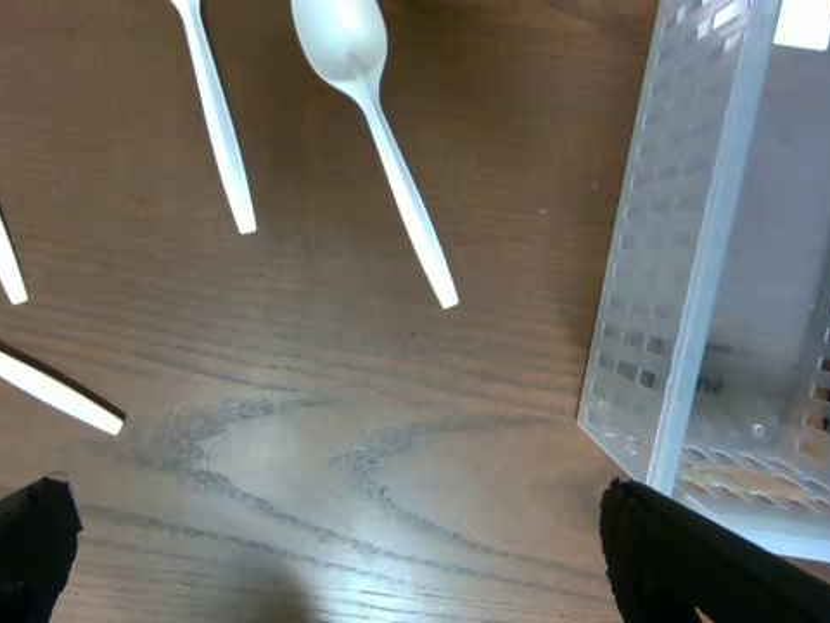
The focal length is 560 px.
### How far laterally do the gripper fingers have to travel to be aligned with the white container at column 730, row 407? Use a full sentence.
The TCP must translate sideways to align with the white container at column 730, row 407, by 0.196 meters to the right.

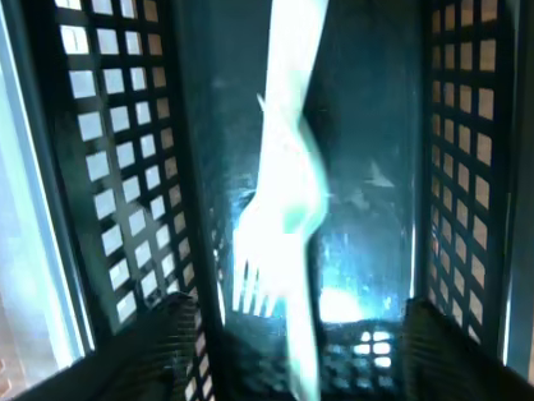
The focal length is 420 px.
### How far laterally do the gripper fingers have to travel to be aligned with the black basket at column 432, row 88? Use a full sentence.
The TCP must translate sideways to align with the black basket at column 432, row 88, by 0.052 meters to the right.

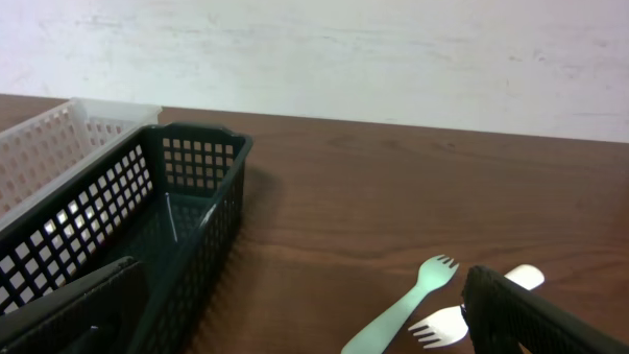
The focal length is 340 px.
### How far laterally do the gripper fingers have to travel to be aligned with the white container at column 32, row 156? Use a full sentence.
The TCP must translate sideways to align with the white container at column 32, row 156, by 0.301 meters to the left.

